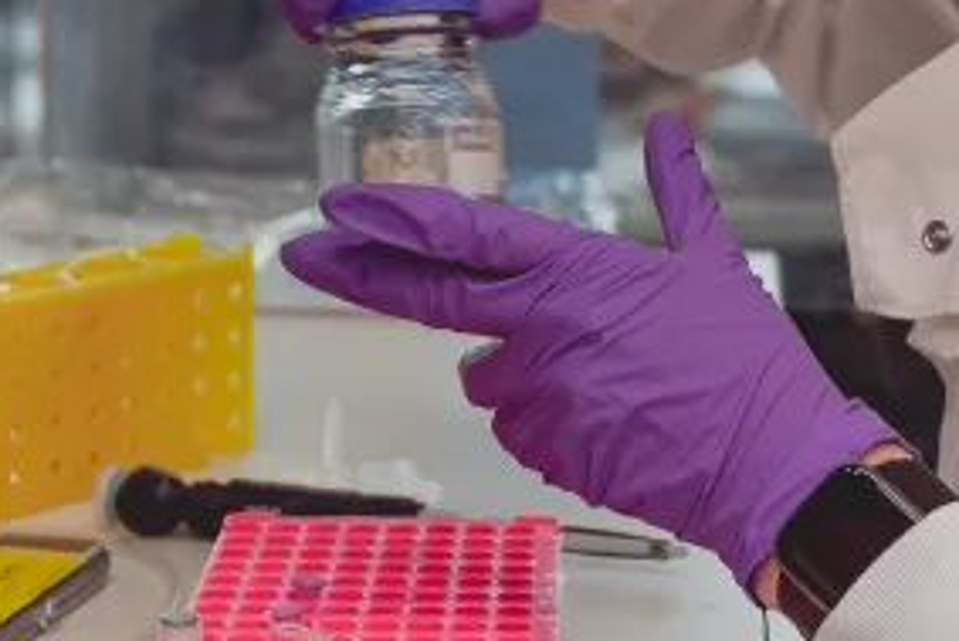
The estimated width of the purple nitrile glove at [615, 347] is 10.6 cm.
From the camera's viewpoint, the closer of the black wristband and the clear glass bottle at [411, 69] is the black wristband.
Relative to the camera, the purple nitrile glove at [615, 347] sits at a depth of 104.9 cm.
